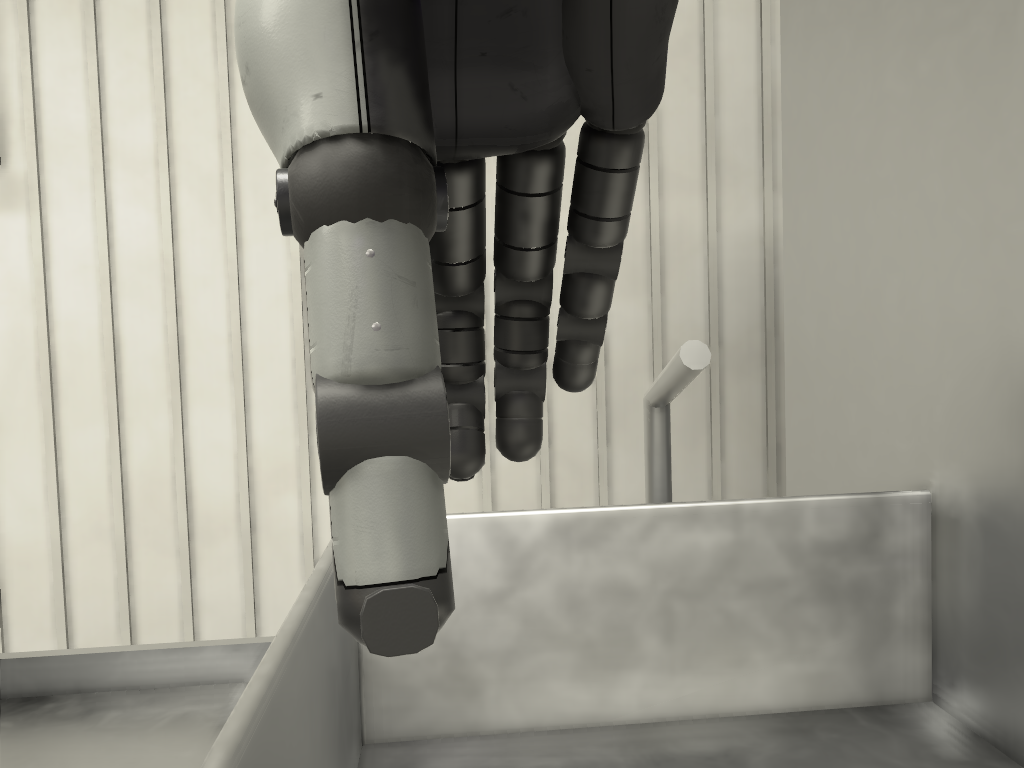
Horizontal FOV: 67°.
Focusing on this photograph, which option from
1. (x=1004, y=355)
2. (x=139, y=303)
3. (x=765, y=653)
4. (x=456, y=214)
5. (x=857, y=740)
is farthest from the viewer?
(x=139, y=303)

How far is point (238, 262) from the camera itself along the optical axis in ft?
7.090

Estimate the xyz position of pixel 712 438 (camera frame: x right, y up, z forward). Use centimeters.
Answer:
(59.1, -16.1, 229.5)

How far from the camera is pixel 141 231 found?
2.134 meters

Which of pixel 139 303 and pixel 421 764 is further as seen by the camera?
pixel 139 303

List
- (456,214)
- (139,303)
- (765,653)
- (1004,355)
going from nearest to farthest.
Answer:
1. (456,214)
2. (1004,355)
3. (765,653)
4. (139,303)

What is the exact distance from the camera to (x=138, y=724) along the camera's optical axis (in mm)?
884

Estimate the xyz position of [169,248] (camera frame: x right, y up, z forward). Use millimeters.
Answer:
(-938, 371, 2131)

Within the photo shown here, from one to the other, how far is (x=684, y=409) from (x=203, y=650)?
5.290 ft

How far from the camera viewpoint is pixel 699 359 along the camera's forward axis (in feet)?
2.801

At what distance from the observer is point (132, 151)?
6.961 feet

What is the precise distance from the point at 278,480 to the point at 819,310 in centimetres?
159.3

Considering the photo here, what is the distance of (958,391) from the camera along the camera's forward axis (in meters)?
0.815

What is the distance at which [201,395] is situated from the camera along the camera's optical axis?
2170 millimetres

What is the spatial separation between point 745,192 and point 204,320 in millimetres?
1589

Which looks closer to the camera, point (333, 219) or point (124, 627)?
point (333, 219)

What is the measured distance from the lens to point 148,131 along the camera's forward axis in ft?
6.965

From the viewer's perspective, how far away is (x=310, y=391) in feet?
7.204

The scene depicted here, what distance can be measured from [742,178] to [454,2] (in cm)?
220.2

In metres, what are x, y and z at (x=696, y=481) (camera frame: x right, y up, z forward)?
(0.547, -0.289, 2.309)

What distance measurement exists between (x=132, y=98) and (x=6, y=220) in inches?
18.60

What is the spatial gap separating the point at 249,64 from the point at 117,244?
2.199 meters

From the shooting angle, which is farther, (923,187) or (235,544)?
(235,544)
